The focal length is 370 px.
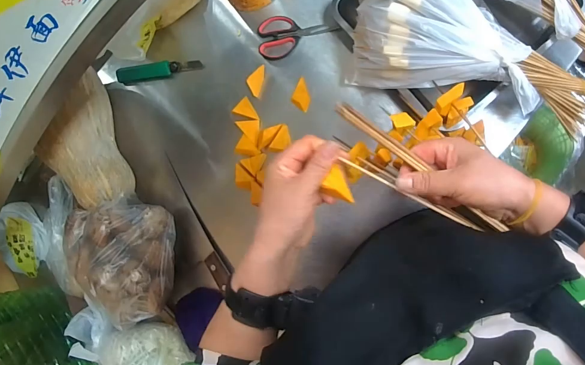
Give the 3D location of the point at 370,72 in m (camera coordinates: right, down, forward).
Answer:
(0.105, -0.149, 0.473)

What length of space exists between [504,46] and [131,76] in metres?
0.671

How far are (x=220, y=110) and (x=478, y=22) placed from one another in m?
0.442

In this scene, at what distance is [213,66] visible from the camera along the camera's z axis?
0.638 meters

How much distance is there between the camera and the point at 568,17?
0.334 m

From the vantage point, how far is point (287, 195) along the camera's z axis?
1.085ft

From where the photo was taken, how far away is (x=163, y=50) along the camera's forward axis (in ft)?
2.269

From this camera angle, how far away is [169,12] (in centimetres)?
65.1

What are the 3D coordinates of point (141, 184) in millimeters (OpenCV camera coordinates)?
(-297, 11, 679)

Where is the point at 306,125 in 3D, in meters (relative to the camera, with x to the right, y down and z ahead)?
(0.022, -0.092, 0.593)

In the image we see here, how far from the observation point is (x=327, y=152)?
0.345 metres

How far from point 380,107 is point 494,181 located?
313mm

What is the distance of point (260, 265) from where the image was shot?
339 mm

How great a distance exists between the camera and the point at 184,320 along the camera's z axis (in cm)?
59.2

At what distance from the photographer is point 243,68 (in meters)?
0.619

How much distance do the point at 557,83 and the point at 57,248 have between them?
89.8 centimetres
